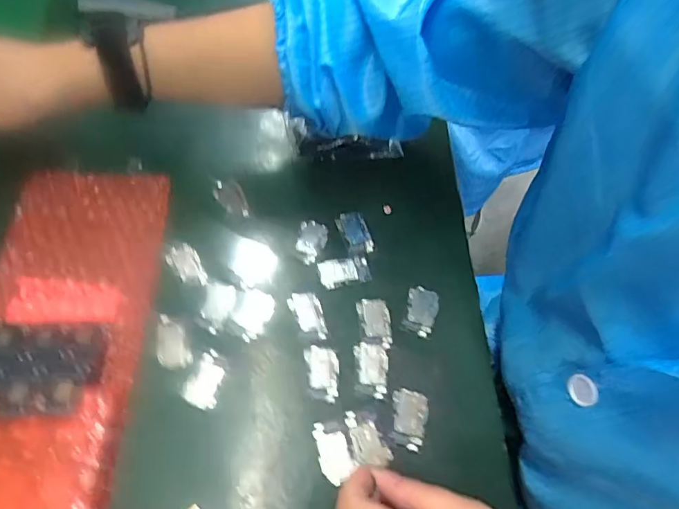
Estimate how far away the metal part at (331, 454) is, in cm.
31.9
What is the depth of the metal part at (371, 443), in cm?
32.3
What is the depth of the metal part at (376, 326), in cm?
36.2
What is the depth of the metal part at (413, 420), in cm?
33.0
